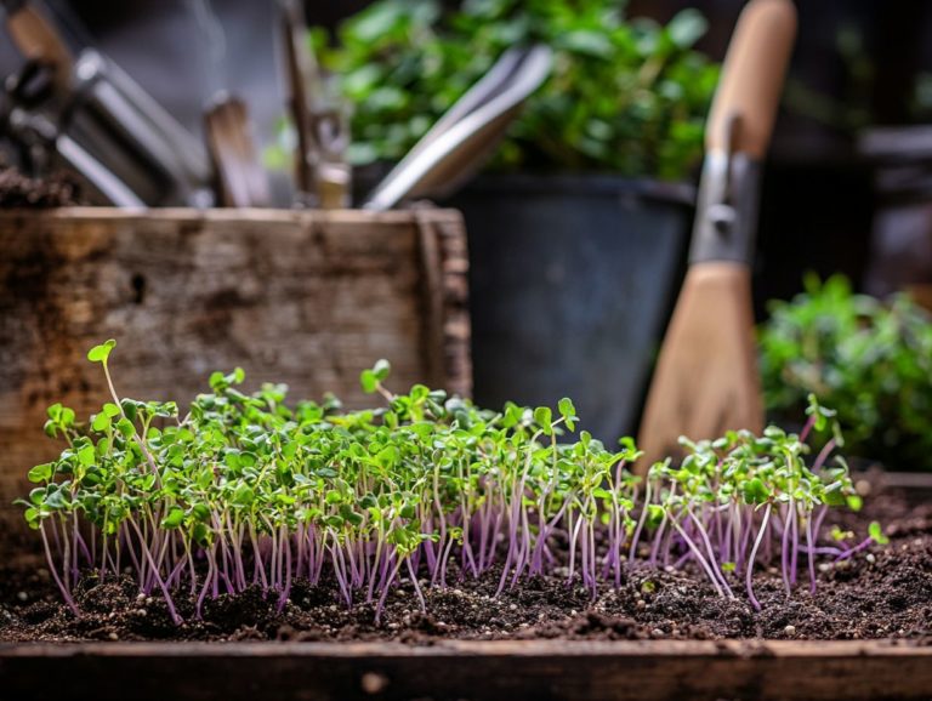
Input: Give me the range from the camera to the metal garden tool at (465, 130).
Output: Depth: 66.7 cm.
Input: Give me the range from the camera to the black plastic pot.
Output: Depth: 77.2 cm.
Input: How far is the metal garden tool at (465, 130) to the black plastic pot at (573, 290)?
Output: Somewhere around 14.0 cm.
